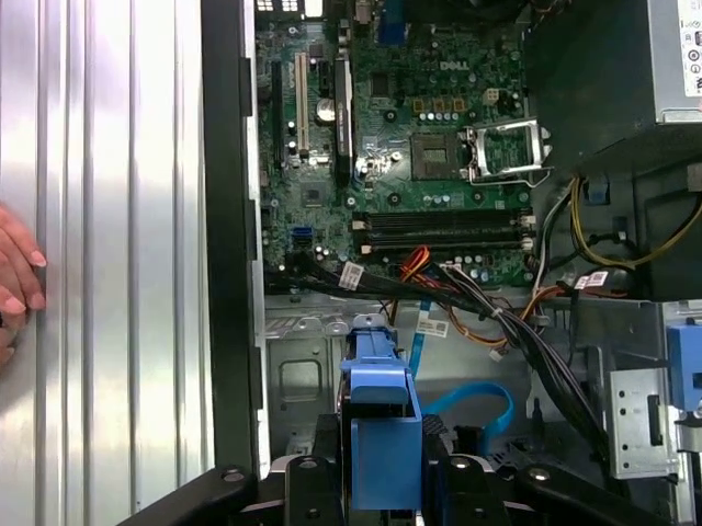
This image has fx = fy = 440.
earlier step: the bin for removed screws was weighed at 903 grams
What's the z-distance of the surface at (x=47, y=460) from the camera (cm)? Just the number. 37.7
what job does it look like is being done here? it looks like someone is working on the inside of an opened desktop computer, maybe taking it apart or putting it together.
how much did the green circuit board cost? can't tell the price of the board from a photo.
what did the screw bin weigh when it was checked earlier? it weighed 903 grams.
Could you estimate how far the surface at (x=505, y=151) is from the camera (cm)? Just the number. 39.3
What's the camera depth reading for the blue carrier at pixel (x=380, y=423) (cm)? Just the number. 12.9
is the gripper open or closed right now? it looks closed
